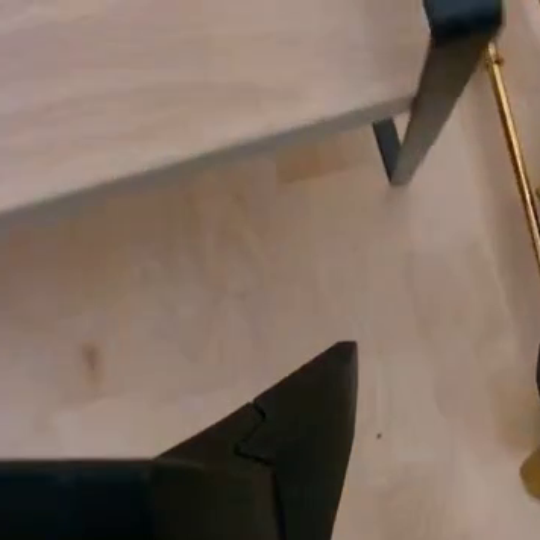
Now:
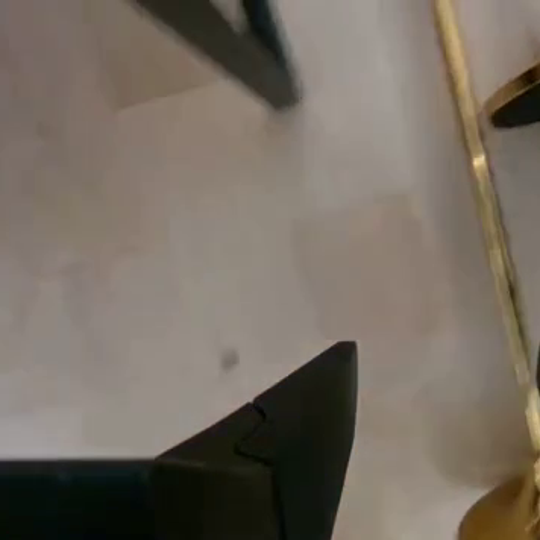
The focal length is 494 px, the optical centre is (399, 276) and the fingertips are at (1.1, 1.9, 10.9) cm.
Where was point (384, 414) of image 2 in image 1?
[460, 395]
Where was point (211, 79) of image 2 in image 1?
[353, 165]
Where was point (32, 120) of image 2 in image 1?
[228, 190]
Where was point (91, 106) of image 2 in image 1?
[268, 182]
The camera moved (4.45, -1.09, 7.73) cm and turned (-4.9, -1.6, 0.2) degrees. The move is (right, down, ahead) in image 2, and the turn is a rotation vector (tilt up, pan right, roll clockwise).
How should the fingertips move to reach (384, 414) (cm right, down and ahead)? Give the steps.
In image 1: (460, 395)
Lens distortion: small
Corrected for the turn = (460, 395) rotated by (4.9, 1.6, -0.2) degrees = (473, 351)
Parallax in x = 473 - 384 = 89 px
Pixels from centre = 473 - 399 = 74 px
Depth = (focal length * move right - pixels from centre * move ahead) / parallax = (494 * 4.45 - 74 * 7.73) / 89 = (2198.3 - 572.02) / 89 = 1626.28 / 89 = 18.3 cm
Right of the camera = (x - centre x) * depth / focal length = (384 - 399) * 18.3 / 494 = -0.6 cm
Down from the camera = (y - centre y) * depth / focal length = (414 - 276) * 18.3 / 494 = 5.1 cm
Offset = (right, down, depth) - fingertips = (-0.6, 5.1, 18.3) - (1.1, 1.9, 10.9) = (-1.7, 3.2, 7.4) cm
If I closed now, would that point be between the fingertips? no
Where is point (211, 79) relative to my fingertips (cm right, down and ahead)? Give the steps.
In image 1: (353, 165)
Lens distortion: small
Corrected for the turn = (353, 165) rotated by (4.9, 1.6, -0.2) degrees = (366, 120)
Parallax in x = 366 - 211 = 155 px
Pixels from centre = 366 - 399 = -33 px
Depth = (focal length * move right - pixels from centre * move ahead) / parallax = (494 * 4.45 - (-33) * 7.73) / 155 = (2198.3 - (-255.09)) / 155 = 2453.39 / 155 = 15.8 cm
Right of the camera = (x - centre x) * depth / focal length = (211 - 399) * 15.8 / 494 = -6.0 cm
Down from the camera = (y - centre y) * depth / focal length = (79 - 276) * 15.8 / 494 = -6.3 cm
Offset = (right, down, depth) - fingertips = (-6.0, -6.3, 15.8) - (1.1, 1.9, 10.9) = (-7.1, -8.2, 4.9) cm
If I closed now, would that point be between the fingertips? no
